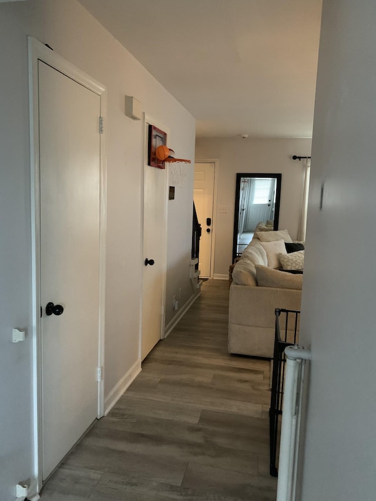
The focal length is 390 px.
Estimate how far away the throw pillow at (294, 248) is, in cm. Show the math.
Opposite edges: (285, 248), (303, 244)
Actual span ≈ 28.7 cm
Apparent span = √((303 − 285)² + (248 − 244)²) = 18 px
Depth = focal length × actual span ÷ apparent span = 390 × 28.7 ÷ 18 = 621.8 cm
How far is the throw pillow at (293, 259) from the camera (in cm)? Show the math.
Opposite edges: (278, 259), (304, 259)
Actual span ≈ 35.1 cm
Apparent span = 304 − 278 = 26 px
Depth = focal length × actual span ÷ apparent span = 390 × 35.1 ÷ 26 = 526.5 cm
